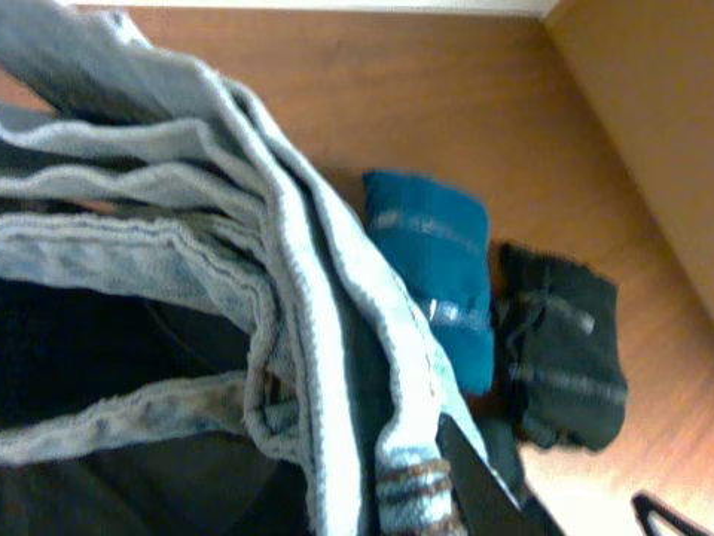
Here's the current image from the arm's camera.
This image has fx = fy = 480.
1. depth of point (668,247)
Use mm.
700 mm
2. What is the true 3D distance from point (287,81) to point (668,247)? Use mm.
602 mm
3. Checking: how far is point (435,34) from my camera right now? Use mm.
628 mm
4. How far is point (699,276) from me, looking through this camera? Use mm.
691 mm
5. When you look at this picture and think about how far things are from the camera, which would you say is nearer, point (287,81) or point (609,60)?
point (287,81)
